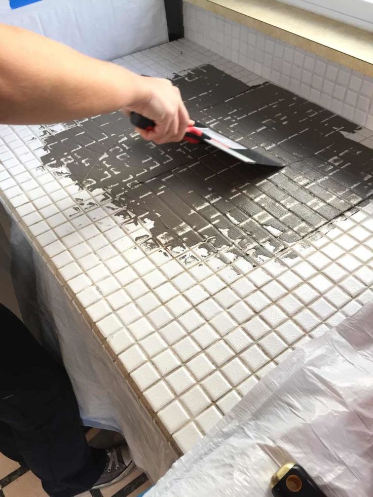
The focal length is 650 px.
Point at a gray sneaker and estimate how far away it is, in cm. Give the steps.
Position in the image: (115, 466)
Edges: (101, 488), (127, 448)
Span in the image = sqrt((127 - 101)**2 + (488 - 448)**2) = 48 px
Physical span ~ 14.0 cm
Distance from the camera = focal length * physical span / span in the image = 650 * 14.0 / 48 = 189.6 cm
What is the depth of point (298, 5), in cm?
168.5
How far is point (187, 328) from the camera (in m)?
1.214
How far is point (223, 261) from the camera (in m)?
1.311
